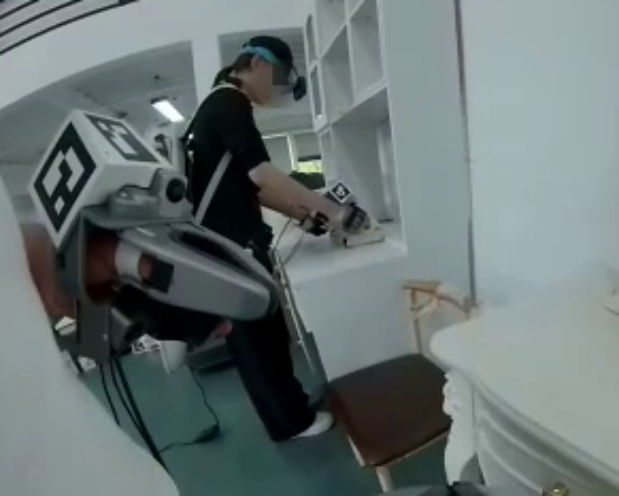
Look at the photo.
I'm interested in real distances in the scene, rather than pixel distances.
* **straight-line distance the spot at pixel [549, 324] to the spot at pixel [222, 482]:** 143.2 centimetres
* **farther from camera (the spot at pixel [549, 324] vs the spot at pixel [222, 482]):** The spot at pixel [222, 482]
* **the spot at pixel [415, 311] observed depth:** 101.3 centimetres
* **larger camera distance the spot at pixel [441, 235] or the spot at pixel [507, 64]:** The spot at pixel [441, 235]
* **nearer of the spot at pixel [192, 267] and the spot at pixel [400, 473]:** The spot at pixel [192, 267]
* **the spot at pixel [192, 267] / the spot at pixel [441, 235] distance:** 97.9 centimetres
